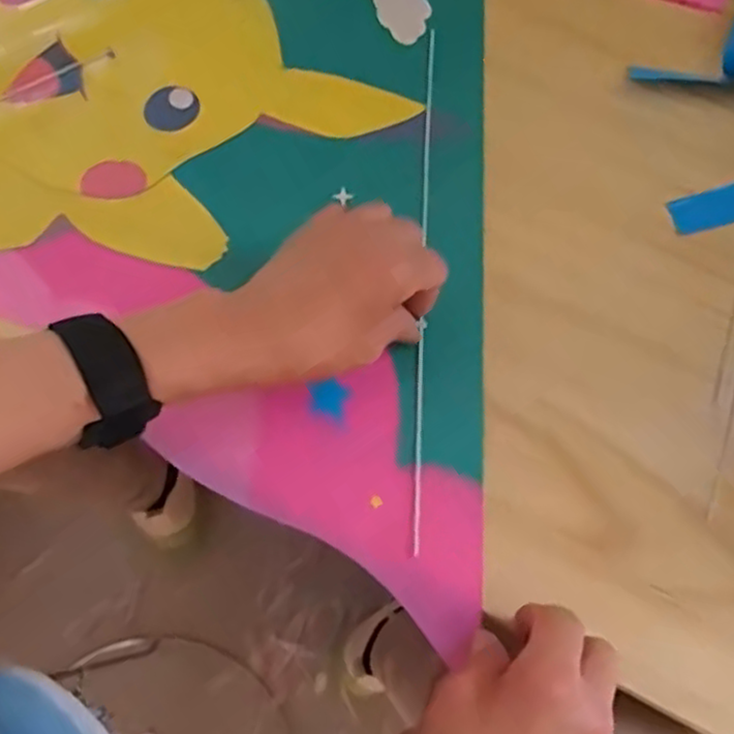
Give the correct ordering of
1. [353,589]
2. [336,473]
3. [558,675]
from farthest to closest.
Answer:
[353,589] → [336,473] → [558,675]

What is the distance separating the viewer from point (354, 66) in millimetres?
513

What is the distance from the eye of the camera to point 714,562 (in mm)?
408

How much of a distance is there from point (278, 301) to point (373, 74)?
24.0cm

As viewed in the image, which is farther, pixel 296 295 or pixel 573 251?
pixel 573 251

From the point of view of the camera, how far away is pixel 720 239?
0.469 metres

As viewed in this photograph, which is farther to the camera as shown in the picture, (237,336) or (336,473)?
(336,473)

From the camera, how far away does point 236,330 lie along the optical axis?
34.9 cm

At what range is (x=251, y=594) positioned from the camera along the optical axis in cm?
91.3

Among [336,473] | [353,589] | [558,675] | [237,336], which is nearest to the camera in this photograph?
[558,675]

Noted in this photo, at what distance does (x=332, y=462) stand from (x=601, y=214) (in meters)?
0.236

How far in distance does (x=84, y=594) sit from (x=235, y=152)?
62.4 cm

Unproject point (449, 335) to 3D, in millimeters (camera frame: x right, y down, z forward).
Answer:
(51, -20, 456)

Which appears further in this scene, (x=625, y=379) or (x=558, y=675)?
(x=625, y=379)

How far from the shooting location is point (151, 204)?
1.565 feet

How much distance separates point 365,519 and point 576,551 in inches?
4.80

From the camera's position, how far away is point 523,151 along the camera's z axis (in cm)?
49.1

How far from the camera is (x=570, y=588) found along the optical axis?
412 mm

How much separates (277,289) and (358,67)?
23.5 centimetres

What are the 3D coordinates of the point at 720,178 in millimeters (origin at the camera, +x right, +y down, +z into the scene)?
(231, -124, 482)

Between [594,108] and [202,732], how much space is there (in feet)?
2.568

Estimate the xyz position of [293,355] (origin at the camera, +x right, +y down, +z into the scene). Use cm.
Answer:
(-3.6, -0.6, 35.8)

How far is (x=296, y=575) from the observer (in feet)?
2.940
